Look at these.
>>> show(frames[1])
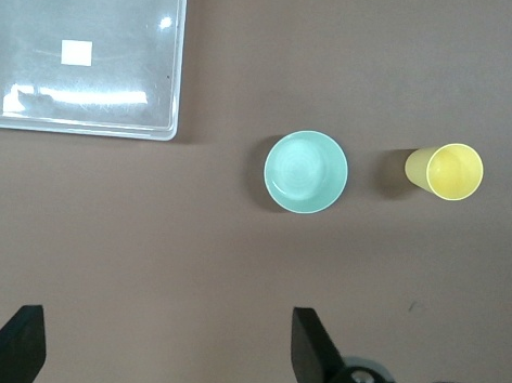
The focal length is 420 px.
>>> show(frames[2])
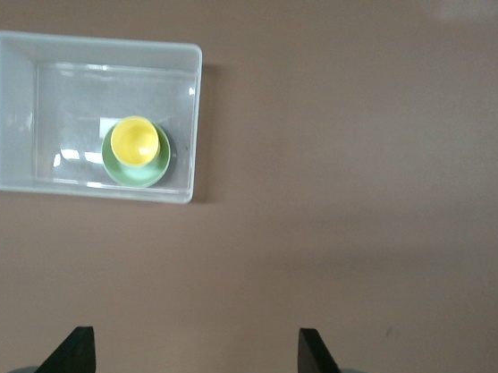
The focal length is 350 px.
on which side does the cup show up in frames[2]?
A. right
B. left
B
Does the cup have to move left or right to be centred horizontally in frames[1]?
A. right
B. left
B
